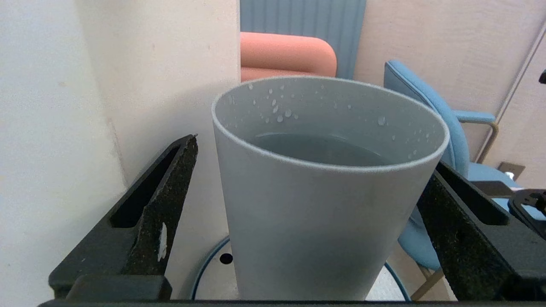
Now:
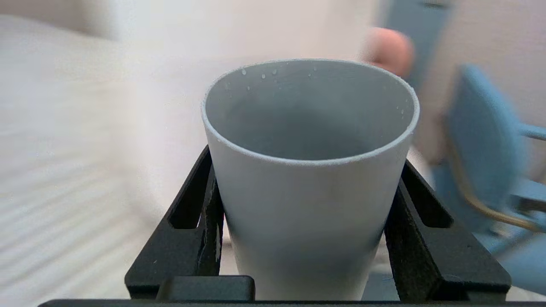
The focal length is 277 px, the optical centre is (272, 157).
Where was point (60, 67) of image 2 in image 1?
out of view
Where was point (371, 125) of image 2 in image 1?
moved
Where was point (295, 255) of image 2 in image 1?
on the gripper
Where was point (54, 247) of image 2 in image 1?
out of view
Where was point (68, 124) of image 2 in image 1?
out of view
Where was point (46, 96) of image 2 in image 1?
out of view
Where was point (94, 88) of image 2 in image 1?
out of view
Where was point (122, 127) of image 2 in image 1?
out of view
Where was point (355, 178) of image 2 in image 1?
on the gripper
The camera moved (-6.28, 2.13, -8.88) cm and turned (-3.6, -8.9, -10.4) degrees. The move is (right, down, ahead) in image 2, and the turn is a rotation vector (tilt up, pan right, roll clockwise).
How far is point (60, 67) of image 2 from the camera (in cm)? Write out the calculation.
Same point in image 1: out of view, so can't triangulate
Depth by eye ≈ 57.5 cm
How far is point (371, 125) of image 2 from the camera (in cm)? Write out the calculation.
Same point in image 1: it moved, so can't triangulate
Depth by eye ≈ 11.0 cm
